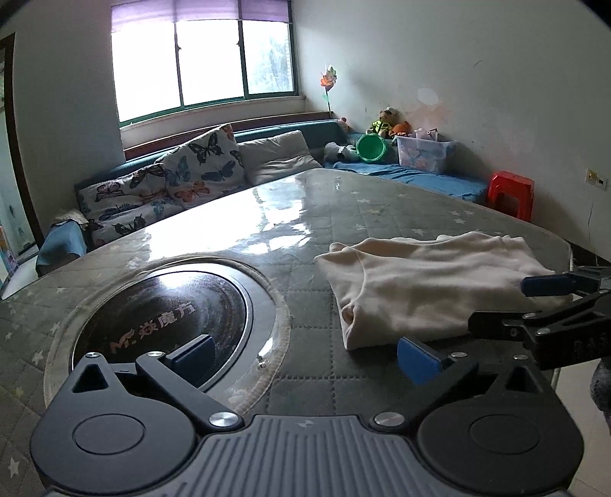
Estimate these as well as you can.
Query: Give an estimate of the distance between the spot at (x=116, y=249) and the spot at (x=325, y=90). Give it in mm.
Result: 2534 mm
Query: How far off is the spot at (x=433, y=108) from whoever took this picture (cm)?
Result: 177.2 cm
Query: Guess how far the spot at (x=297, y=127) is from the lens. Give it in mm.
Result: 2186 mm
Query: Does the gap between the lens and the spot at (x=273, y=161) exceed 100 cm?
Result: Yes
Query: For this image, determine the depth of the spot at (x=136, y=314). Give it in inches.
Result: 11.7 in
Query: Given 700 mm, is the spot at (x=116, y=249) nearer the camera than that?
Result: Yes
